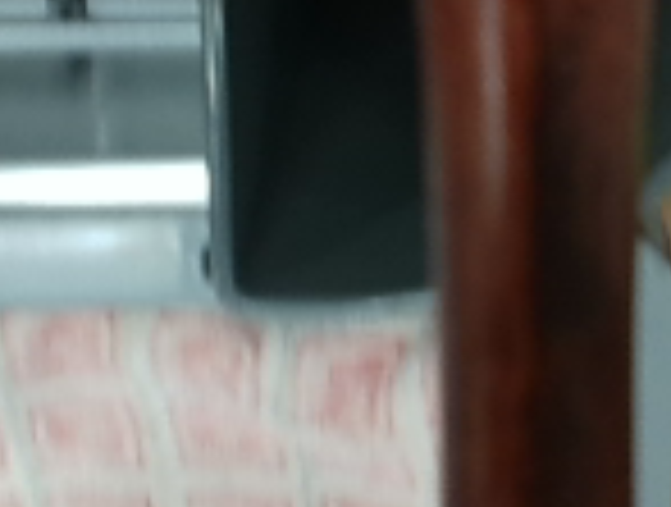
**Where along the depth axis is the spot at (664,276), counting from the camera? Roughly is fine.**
184 mm

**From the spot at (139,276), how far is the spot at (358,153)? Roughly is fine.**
35 mm

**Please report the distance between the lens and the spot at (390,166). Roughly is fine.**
166 mm

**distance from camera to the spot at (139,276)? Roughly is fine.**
185 mm

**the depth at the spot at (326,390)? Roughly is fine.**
207 mm

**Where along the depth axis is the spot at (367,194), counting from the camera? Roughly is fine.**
161 mm

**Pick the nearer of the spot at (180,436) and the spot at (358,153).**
the spot at (358,153)

